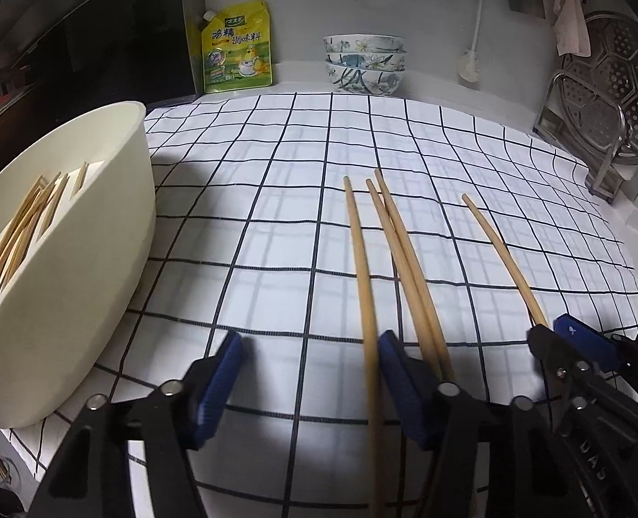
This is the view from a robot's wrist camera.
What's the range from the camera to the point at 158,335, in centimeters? 12.1 centimeters
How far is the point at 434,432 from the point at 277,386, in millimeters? 71 millimeters
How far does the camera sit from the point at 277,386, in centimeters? 11.0 centimeters
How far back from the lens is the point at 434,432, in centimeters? 6.1 centimeters
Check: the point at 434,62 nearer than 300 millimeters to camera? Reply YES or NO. NO
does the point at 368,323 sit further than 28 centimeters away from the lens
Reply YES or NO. NO
